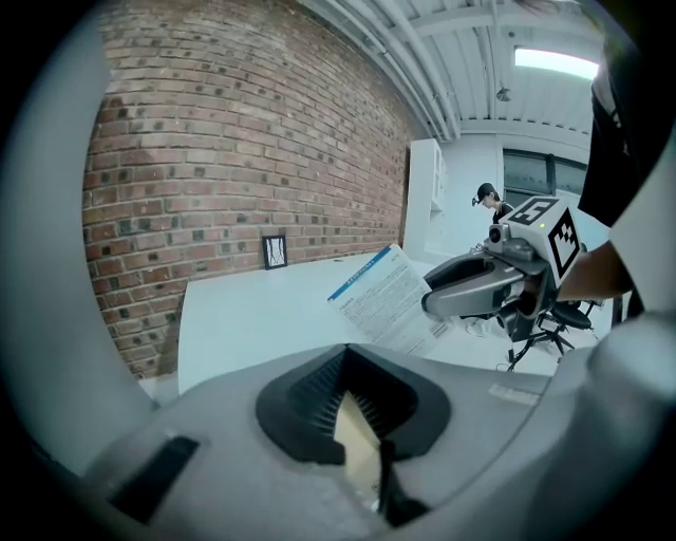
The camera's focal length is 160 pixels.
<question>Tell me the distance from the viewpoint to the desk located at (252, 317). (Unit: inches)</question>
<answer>13.9 inches</answer>
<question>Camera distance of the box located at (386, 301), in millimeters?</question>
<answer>153 millimeters</answer>
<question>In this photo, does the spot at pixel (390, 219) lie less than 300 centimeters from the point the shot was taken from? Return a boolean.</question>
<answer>true</answer>
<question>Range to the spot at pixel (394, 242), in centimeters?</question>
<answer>162.5 centimeters</answer>
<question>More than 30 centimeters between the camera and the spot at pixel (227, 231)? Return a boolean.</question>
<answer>true</answer>
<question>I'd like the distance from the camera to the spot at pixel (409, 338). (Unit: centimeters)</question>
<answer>16.1 centimeters</answer>
